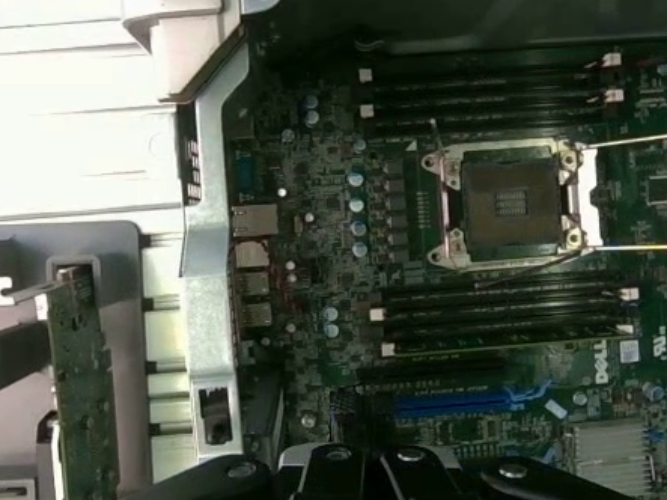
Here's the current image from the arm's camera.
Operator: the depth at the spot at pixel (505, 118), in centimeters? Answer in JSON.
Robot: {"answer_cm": 35}
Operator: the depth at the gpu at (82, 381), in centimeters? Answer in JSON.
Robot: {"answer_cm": 31}
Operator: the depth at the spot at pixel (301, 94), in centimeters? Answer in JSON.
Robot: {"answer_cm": 35}
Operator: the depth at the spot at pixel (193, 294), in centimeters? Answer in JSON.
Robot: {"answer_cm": 20}
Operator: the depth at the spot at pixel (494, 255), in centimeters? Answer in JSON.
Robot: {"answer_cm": 35}
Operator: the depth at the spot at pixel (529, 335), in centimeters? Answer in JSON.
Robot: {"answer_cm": 35}
